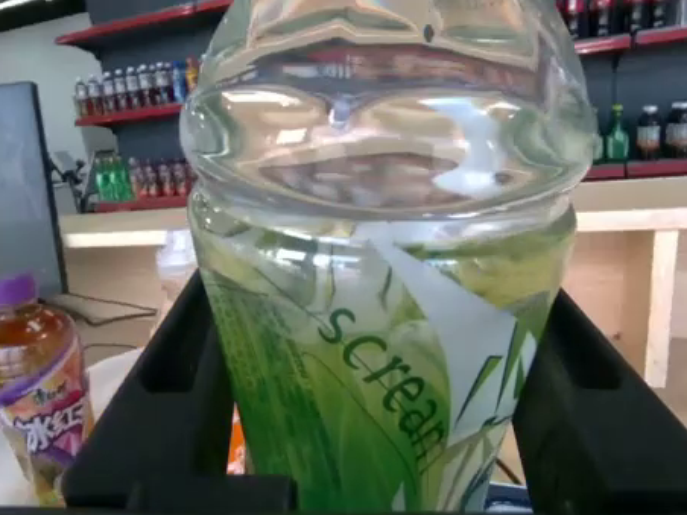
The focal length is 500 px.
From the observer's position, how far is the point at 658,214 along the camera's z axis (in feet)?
1.41

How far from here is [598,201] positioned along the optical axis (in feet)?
1.57

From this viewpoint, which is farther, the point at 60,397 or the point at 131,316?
the point at 131,316

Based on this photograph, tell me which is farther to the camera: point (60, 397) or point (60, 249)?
point (60, 249)

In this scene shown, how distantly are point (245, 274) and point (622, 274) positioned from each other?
543 mm

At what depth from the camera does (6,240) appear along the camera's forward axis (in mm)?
623

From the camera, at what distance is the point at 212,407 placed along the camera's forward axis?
0.08 m

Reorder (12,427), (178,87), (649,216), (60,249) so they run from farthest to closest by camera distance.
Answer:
(178,87) → (60,249) → (649,216) → (12,427)

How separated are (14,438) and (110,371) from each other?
0.15 metres

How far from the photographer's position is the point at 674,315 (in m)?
0.52

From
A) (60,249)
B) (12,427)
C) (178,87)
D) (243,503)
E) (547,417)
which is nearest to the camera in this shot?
(243,503)

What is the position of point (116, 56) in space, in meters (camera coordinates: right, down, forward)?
(-1.024, -0.905, 2.211)

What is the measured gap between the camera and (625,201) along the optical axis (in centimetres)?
46.9

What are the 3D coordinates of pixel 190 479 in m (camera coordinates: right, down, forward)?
(-0.019, 0.028, 0.062)

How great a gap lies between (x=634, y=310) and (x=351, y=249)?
1.680ft

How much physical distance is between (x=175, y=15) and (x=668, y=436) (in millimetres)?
2104

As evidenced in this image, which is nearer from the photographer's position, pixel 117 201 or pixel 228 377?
pixel 228 377

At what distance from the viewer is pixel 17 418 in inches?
11.85

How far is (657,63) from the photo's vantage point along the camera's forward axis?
5.483ft

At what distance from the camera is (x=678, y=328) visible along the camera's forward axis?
0.53 m

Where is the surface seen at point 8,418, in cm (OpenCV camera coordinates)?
(-20.8, 10.0, 30.1)

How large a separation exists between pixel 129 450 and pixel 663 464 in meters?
0.07

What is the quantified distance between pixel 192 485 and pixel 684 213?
478 mm
